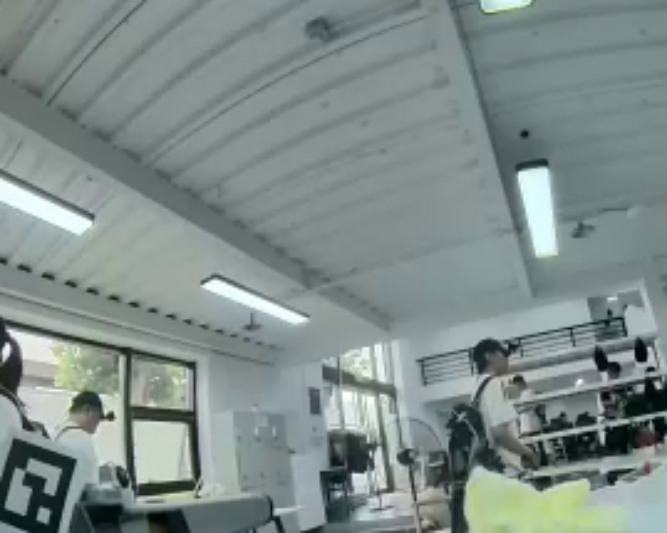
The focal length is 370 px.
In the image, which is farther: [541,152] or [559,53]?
[541,152]

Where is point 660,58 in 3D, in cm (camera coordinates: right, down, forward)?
(161.9, -136.0, 157.9)

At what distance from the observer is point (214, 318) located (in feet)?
15.64

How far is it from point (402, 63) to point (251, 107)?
2.764ft

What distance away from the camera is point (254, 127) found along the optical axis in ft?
7.89

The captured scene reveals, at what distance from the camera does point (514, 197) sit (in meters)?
2.78

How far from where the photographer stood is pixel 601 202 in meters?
2.76

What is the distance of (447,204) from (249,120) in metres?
1.53

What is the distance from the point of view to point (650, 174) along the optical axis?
2.36m

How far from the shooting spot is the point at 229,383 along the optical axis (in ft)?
16.52

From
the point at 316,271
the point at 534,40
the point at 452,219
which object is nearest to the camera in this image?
the point at 534,40

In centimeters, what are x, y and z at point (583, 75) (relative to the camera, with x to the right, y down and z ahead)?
(126.9, -120.4, 183.9)

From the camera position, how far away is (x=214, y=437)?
4.41 meters

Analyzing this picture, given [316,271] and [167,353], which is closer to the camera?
[316,271]

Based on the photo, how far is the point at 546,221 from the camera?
2461 mm

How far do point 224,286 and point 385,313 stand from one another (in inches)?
89.35

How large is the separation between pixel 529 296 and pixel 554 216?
189.3 cm

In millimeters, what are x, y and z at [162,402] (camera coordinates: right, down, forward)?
(-2111, 1452, 4516)

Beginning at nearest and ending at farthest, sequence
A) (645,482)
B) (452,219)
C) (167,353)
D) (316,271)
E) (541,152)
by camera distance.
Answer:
(645,482) < (541,152) < (452,219) < (316,271) < (167,353)

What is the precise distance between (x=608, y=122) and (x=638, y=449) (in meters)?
2.79

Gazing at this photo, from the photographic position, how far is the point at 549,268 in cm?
383.6

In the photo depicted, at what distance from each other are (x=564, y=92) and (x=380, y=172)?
1284mm
